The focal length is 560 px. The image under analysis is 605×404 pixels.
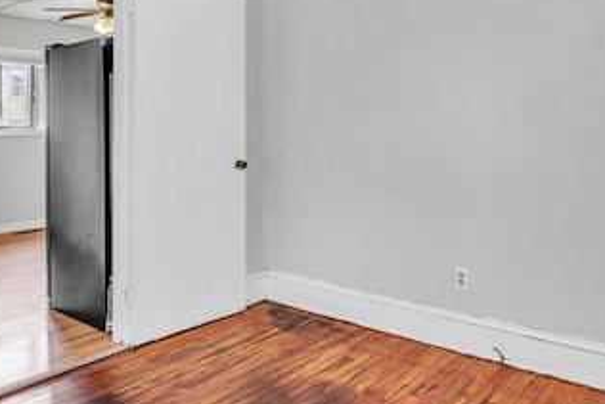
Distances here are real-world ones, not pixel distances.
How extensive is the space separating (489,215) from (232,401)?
156 centimetres

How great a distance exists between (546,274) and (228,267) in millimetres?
1932

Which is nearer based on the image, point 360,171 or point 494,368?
point 494,368

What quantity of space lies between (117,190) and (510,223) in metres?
2.17

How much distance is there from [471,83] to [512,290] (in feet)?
3.61

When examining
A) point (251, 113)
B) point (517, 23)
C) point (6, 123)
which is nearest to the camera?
point (517, 23)

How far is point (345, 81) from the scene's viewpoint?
3.50 m

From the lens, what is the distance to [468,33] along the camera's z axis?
9.57ft

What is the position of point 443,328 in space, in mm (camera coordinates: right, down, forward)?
(791, 684, 3227)

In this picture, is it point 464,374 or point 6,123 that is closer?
point 464,374

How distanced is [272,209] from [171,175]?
89 centimetres

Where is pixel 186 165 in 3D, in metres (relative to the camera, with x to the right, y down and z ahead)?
(-0.69, -0.23, 3.44)

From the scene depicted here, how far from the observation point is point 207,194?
3582 mm

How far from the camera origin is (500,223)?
9.67 ft

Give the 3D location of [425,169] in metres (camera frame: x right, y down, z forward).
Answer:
(0.71, -0.20, 3.21)

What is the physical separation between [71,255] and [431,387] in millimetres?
2487

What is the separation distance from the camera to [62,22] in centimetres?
712

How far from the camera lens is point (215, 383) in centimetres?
291

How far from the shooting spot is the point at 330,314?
3768 millimetres

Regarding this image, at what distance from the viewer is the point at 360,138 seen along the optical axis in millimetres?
3483

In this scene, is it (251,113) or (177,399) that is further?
(251,113)

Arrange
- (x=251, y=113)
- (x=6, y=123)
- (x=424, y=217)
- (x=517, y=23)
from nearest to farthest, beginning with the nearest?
(x=517, y=23) → (x=424, y=217) → (x=251, y=113) → (x=6, y=123)

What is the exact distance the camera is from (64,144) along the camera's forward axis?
396 cm
